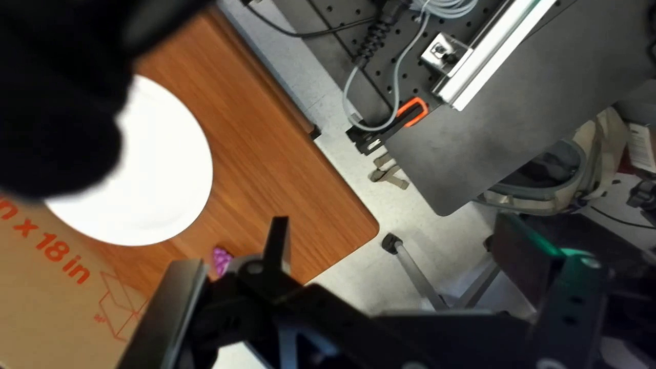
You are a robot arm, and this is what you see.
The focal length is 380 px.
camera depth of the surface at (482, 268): 147.1 cm
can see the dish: Yes
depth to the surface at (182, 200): 46.1 cm
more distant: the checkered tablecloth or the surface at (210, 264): Not visible
